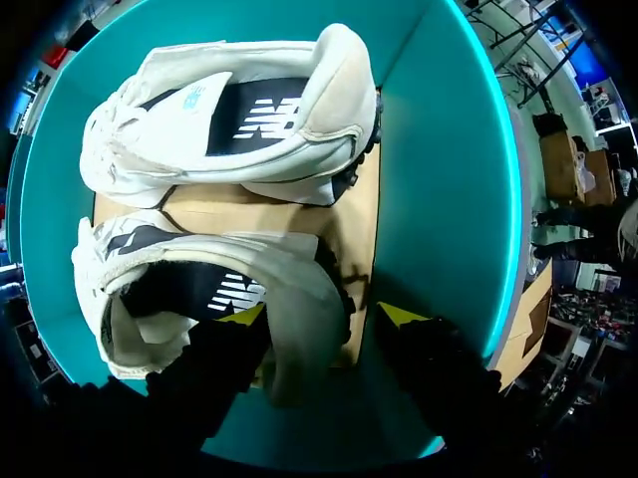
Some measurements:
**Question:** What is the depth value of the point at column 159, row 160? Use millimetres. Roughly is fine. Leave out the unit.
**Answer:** 67

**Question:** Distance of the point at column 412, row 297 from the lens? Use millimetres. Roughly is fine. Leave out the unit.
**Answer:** 107

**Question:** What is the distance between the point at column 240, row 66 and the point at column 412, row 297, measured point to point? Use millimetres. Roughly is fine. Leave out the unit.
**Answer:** 173

